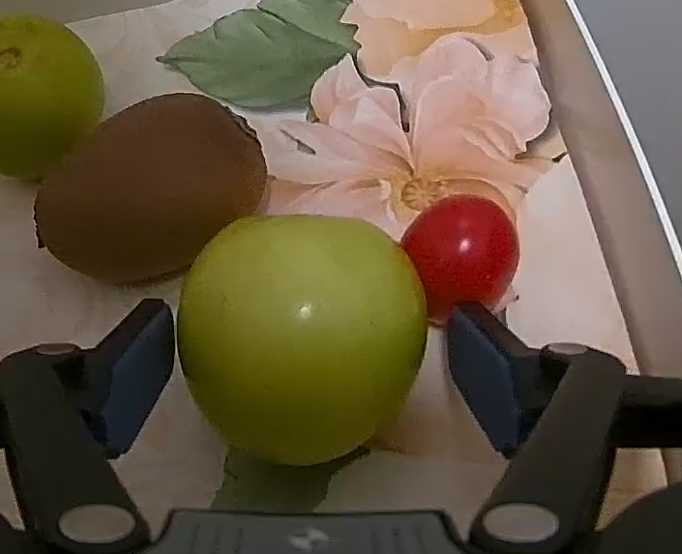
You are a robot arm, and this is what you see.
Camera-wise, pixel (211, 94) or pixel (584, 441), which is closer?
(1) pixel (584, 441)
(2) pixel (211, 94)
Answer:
1
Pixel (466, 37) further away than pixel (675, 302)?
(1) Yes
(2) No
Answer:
1
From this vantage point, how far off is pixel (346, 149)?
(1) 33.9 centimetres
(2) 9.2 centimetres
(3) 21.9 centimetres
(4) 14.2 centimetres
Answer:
3
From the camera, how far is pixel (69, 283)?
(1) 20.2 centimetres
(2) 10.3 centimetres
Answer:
1
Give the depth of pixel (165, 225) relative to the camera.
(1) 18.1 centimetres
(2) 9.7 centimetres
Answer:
1
